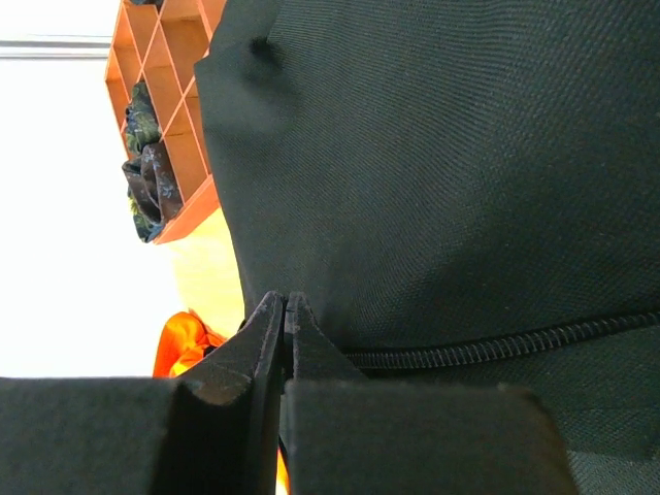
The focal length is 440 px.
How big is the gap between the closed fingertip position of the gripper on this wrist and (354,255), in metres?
0.030

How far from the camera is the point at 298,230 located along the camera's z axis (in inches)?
7.23

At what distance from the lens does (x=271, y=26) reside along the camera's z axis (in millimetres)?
203

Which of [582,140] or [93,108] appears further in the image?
[93,108]

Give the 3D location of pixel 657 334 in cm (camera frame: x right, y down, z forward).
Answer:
(7.3, 1.9, 10.2)

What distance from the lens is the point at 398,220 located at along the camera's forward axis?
145mm

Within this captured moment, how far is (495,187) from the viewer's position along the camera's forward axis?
116mm

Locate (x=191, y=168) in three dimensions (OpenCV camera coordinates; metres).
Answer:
(-0.156, -0.088, 0.488)

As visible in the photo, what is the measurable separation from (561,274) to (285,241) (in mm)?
108

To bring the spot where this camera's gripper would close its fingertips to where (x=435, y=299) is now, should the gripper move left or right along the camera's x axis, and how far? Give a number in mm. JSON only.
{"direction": "right", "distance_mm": 46}

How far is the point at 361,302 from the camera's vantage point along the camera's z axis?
155 millimetres

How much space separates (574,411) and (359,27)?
0.457 feet

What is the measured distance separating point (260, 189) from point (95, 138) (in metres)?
0.622

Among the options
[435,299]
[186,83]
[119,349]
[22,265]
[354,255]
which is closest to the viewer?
[435,299]

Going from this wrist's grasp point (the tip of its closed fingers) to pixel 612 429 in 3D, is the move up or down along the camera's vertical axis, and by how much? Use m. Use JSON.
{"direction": "down", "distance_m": 0.027}

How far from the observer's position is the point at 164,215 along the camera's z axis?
49.0 centimetres

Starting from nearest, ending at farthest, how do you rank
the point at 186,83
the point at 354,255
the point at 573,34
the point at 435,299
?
the point at 573,34, the point at 435,299, the point at 354,255, the point at 186,83

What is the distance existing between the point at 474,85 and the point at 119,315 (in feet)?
2.400

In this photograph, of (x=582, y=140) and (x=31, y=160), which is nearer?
(x=582, y=140)

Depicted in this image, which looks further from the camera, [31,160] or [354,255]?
[31,160]

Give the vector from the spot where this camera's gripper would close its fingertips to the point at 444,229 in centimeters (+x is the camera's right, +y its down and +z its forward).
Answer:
(4.7, -2.4, -1.9)

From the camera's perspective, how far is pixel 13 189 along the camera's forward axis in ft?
2.061

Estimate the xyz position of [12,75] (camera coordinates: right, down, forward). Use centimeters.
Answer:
(-47.3, -25.7, 62.8)

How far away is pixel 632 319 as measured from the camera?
0.107 metres

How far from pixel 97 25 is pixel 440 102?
68.4cm

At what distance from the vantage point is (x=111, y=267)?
71.0 centimetres
